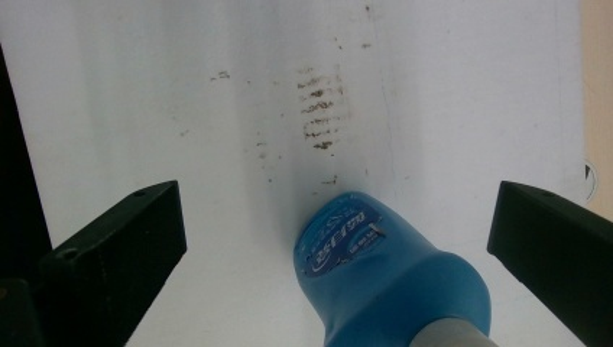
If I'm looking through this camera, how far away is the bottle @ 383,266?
Close to 0.151 m.
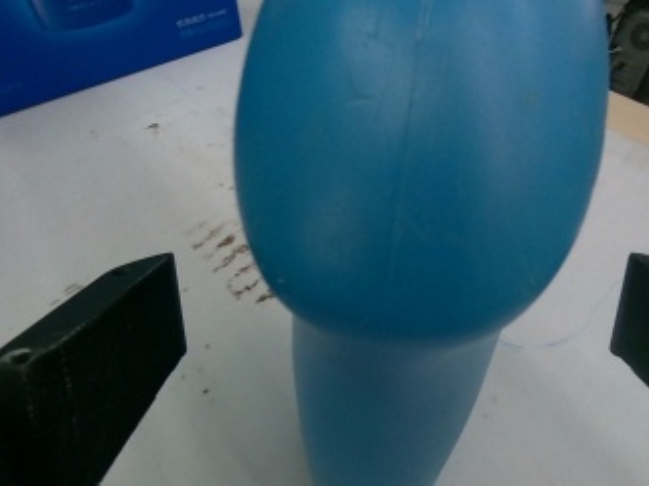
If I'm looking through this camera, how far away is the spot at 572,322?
Close to 0.205 m.
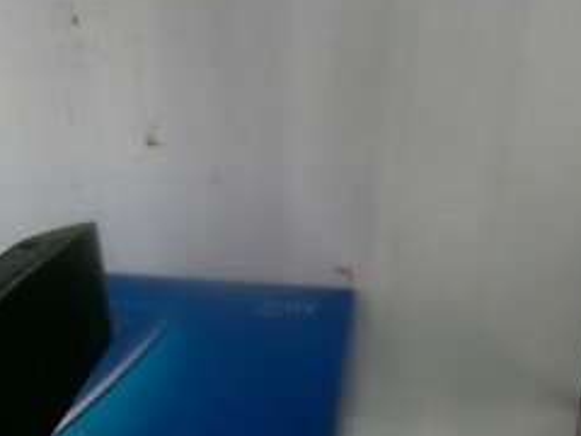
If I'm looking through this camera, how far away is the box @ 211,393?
Close to 0.223 m.
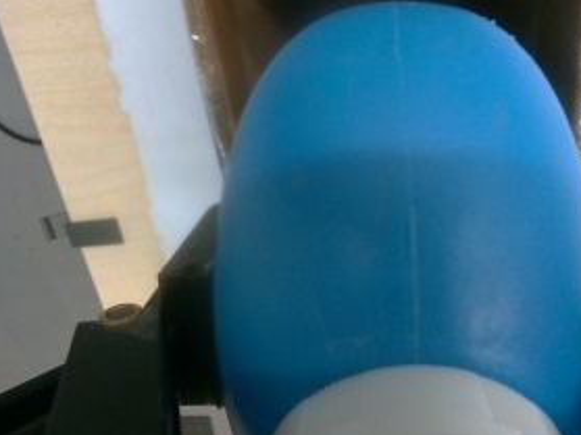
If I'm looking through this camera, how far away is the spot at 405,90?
Close to 0.069 m.
